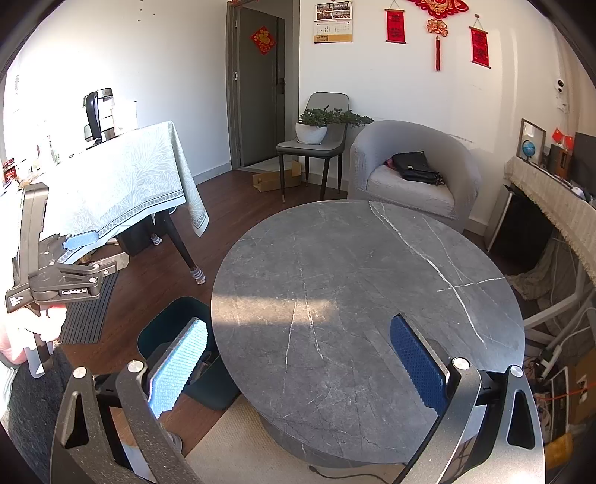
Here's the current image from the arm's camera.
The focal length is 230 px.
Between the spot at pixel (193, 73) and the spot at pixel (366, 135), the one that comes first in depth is the spot at pixel (366, 135).
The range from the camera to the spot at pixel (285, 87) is 239 cm.
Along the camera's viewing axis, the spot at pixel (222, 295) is 27 cm out.
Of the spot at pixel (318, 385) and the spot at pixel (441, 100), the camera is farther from the spot at pixel (441, 100).
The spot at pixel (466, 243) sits 37 cm from the camera.
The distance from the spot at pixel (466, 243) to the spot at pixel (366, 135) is 94 cm.
